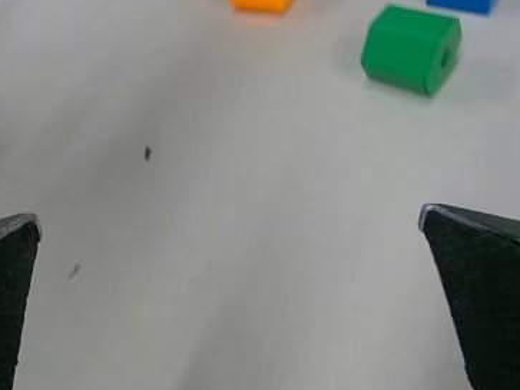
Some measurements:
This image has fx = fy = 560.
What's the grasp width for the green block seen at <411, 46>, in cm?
3.6 centimeters
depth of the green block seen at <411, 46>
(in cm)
21.8 centimeters
